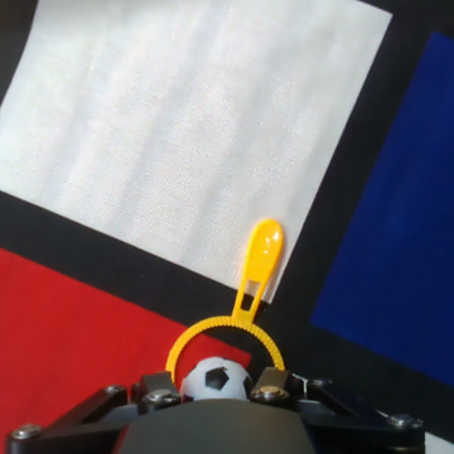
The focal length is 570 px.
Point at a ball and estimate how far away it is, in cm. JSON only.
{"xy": [217, 378], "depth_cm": 25.6}
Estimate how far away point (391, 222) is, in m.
0.285
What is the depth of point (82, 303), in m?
0.290
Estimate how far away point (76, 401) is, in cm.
28.9
